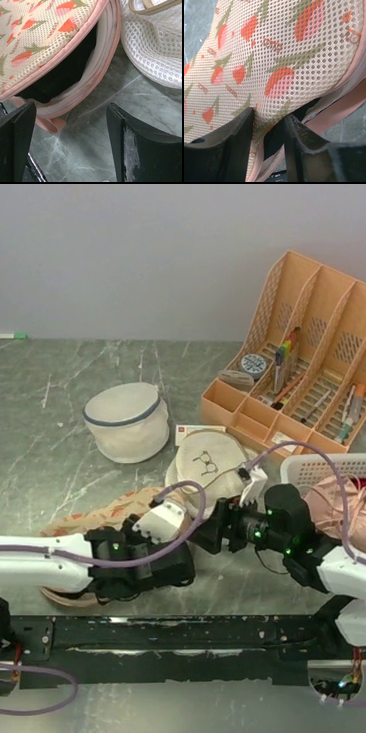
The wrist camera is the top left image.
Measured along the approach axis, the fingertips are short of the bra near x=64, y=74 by 1.6 inches.
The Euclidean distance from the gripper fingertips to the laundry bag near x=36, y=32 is 3.5 inches.
